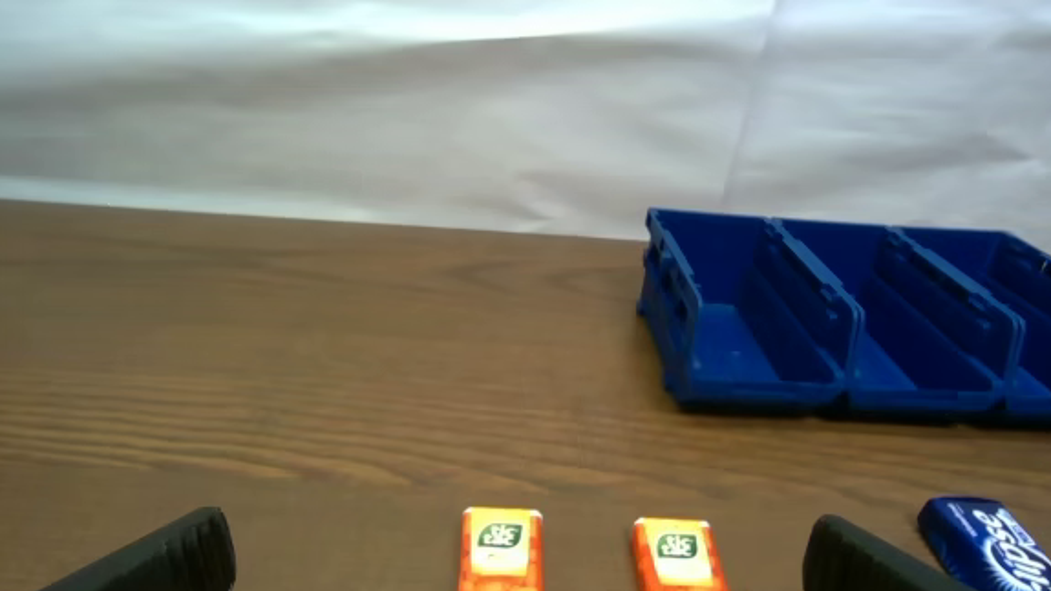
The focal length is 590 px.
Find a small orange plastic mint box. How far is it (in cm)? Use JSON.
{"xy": [501, 575], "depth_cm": 26.0}
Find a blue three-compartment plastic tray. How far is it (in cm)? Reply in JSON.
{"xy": [887, 304], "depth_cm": 45.5}
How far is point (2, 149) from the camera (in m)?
0.585
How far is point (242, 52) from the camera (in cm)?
52.9
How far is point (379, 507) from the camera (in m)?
0.304
